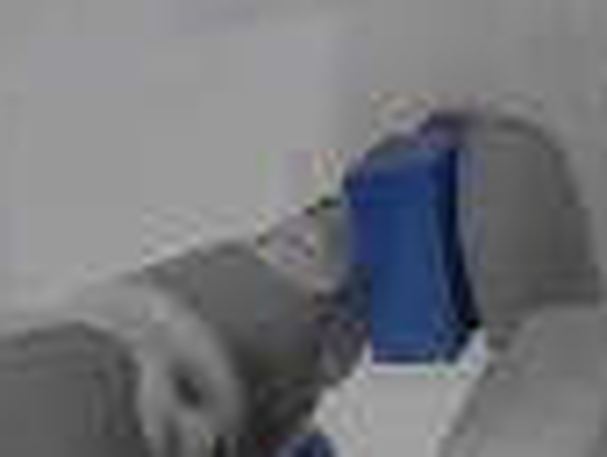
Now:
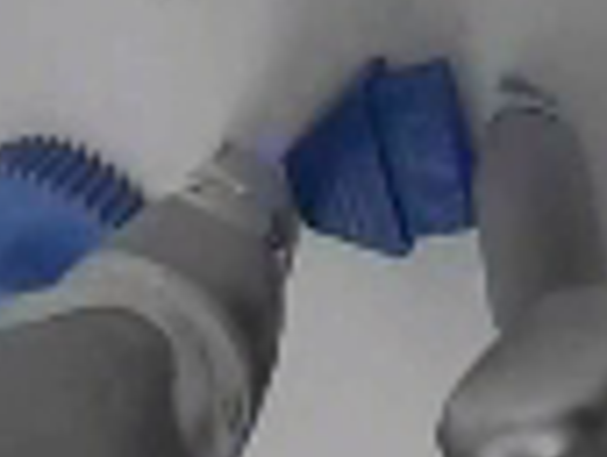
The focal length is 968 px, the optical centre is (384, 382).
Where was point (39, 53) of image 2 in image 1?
out of view
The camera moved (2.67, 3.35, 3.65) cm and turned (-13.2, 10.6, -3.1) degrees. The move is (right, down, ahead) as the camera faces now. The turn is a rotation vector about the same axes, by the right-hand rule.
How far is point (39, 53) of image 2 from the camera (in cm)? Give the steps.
Match in image 1: out of view, so can't triangulate
Depth ≈ 15.0 cm
